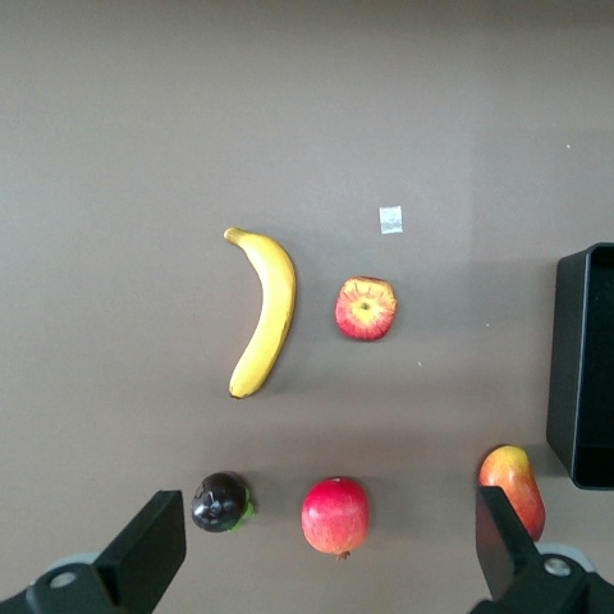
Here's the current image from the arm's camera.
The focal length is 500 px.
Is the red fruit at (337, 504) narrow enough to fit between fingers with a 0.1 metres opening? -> yes
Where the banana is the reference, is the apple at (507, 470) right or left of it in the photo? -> right
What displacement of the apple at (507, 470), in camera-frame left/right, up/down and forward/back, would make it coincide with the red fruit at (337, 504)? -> 0.184 metres left; 0.033 metres down; 0.011 metres back
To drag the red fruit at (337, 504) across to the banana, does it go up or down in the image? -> up
